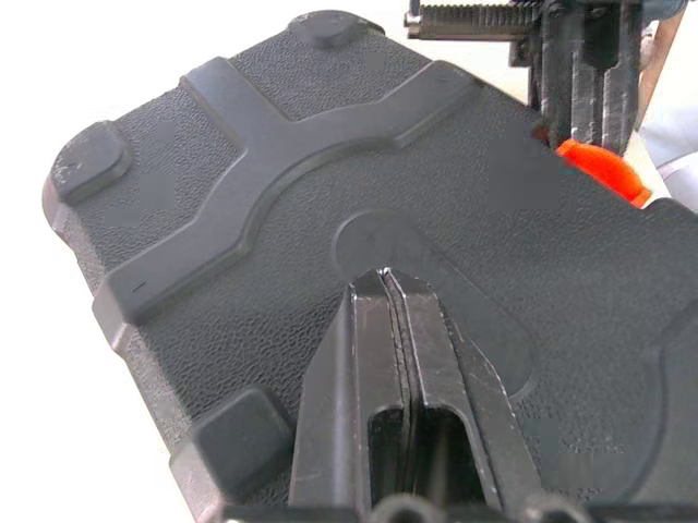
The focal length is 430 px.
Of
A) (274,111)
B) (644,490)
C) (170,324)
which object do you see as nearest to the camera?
(644,490)

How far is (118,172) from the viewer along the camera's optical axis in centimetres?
13.7

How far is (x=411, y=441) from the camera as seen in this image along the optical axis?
2.40 inches

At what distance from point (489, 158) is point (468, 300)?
48mm

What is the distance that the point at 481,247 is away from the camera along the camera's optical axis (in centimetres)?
11.3

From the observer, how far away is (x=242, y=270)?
0.114 meters

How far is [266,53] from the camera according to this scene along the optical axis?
0.531 feet

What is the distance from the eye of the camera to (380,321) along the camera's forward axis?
7.0 cm

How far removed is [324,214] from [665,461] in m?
0.096

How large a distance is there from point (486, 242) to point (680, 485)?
65mm

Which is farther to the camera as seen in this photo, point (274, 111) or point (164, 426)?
point (274, 111)

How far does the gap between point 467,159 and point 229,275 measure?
77 millimetres

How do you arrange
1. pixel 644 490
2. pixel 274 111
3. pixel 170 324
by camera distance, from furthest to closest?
pixel 274 111
pixel 170 324
pixel 644 490

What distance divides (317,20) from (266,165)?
7.5 centimetres

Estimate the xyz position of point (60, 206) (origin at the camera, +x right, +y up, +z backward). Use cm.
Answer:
(-9.2, 1.9, -13.6)

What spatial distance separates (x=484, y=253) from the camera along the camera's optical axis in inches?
4.40

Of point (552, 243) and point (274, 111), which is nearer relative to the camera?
point (552, 243)

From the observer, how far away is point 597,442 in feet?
0.290

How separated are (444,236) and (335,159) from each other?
0.042 metres

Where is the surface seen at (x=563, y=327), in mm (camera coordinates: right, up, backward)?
(51, -15, -101)

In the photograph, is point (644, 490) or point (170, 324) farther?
point (170, 324)

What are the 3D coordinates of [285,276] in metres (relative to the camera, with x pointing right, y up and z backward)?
(-0.017, -0.003, -0.112)

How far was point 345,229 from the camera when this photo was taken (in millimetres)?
119
